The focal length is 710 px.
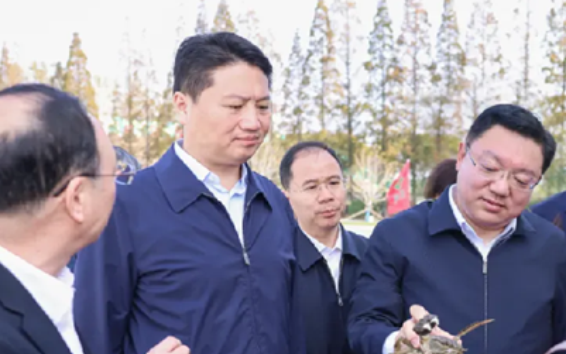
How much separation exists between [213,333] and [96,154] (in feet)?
2.79

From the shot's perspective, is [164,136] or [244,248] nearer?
[244,248]

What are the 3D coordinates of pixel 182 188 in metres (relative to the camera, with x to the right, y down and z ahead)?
(-0.31, 0.04, 2.21)

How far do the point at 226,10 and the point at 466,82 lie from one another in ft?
40.5

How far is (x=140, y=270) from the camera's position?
6.86 feet

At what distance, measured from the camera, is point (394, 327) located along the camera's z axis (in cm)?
209

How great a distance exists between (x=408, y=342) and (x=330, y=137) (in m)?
32.7

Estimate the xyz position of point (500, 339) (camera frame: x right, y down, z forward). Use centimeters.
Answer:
(65, 49, 208)

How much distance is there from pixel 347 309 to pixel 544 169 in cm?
113

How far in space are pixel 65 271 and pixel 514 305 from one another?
4.32 ft

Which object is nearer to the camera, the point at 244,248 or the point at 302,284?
the point at 244,248

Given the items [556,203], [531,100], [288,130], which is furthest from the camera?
[288,130]

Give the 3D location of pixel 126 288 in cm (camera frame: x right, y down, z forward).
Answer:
(-46, 33, 208)

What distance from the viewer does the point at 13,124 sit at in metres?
1.29

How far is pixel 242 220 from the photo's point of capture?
89.9 inches

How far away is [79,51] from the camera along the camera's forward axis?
3697 cm

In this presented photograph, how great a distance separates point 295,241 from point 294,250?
8 cm

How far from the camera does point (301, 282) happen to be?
2.98m

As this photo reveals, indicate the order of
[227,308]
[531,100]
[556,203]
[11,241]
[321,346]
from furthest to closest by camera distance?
[531,100] > [556,203] > [321,346] > [227,308] > [11,241]

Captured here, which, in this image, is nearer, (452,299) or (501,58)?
(452,299)

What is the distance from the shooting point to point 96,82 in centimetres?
4151

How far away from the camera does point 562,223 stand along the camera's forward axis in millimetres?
4035

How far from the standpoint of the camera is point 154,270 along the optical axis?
82.1 inches
